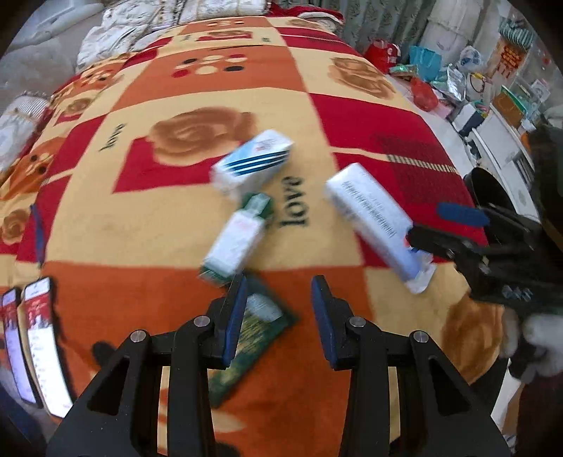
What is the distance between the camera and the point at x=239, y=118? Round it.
0.23 metres
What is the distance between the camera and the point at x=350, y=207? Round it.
0.17 metres
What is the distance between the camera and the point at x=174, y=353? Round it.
0.06 metres
